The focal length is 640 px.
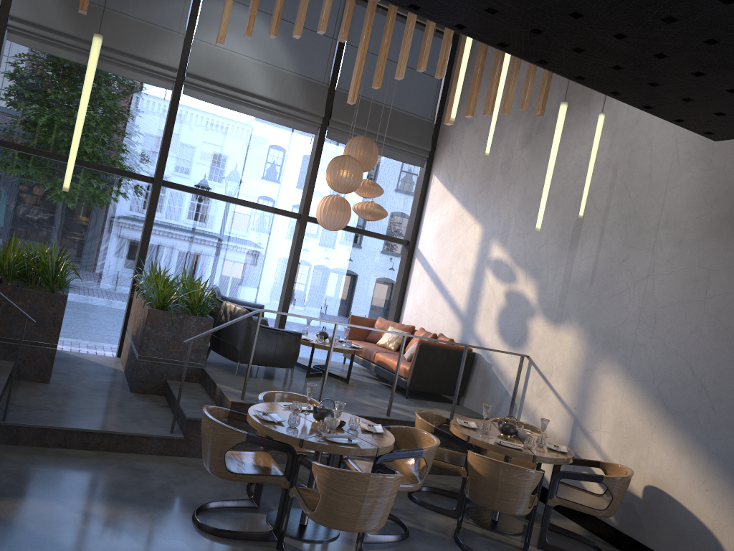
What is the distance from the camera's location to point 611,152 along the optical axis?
659cm

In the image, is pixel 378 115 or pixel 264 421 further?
pixel 378 115

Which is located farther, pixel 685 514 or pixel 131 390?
pixel 131 390

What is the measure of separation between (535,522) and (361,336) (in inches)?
168

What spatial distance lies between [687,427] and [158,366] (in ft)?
16.7

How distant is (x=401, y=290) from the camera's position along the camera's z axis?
32.6 ft

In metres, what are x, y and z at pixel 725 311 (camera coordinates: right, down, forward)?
(2.89, 0.29, 5.12)

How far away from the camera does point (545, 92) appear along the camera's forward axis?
736 centimetres

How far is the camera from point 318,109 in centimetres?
910

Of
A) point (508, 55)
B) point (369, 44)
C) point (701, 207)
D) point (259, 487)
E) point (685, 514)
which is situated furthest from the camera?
point (369, 44)

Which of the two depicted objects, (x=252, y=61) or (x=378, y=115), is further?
(x=378, y=115)

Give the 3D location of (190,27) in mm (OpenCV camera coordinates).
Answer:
(-2315, -3245, 8329)

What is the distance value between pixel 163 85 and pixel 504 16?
8117 mm

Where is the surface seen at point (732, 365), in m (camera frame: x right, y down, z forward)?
(2.86, 0.70, 4.98)

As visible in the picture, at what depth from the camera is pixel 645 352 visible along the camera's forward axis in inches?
226

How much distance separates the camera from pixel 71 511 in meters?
4.10

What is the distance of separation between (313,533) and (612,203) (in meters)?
4.29

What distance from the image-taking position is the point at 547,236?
23.7 ft

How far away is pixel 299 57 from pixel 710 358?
21.4 ft

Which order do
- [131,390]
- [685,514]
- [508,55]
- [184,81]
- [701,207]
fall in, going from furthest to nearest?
[184,81]
[131,390]
[508,55]
[701,207]
[685,514]

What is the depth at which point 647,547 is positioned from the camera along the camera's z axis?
531cm

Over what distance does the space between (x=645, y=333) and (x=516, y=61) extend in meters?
3.36

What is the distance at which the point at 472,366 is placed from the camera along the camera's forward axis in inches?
312
